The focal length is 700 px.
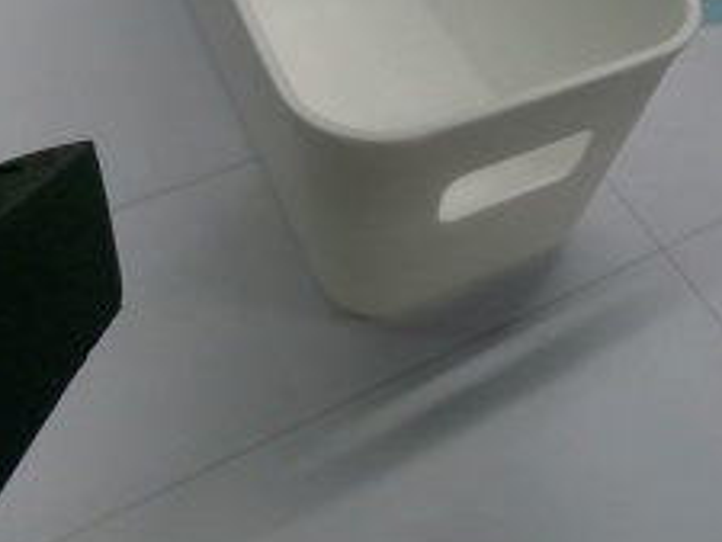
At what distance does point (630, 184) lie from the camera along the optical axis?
237 millimetres

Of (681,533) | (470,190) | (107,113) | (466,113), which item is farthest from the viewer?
(107,113)

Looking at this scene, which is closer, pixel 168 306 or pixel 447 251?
pixel 447 251

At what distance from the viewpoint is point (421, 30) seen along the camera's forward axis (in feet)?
0.892

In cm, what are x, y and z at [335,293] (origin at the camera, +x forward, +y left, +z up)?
(20.2, 0.7, -0.6)

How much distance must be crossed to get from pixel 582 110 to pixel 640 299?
0.301ft

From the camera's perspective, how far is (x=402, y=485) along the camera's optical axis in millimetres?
191

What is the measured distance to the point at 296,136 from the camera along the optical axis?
0.140 meters

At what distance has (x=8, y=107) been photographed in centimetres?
25.9

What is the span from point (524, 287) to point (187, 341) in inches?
4.11

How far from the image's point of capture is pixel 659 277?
0.719 feet

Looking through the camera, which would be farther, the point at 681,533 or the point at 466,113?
the point at 681,533

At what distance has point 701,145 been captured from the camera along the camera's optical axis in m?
0.244

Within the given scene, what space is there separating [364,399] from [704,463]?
0.097 meters

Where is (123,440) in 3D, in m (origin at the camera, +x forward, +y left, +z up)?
(0.199, 0.064, -0.046)

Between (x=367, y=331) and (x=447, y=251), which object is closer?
(x=447, y=251)

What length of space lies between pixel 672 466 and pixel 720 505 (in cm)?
1.5

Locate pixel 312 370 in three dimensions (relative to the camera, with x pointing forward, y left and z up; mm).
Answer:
(208, 14, -29)

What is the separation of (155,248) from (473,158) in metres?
0.125

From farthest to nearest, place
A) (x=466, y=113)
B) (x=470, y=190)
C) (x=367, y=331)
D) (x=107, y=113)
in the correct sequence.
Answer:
(x=107, y=113), (x=470, y=190), (x=367, y=331), (x=466, y=113)

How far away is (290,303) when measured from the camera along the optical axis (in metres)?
0.219

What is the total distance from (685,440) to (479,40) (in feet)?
0.499

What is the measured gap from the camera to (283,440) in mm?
198
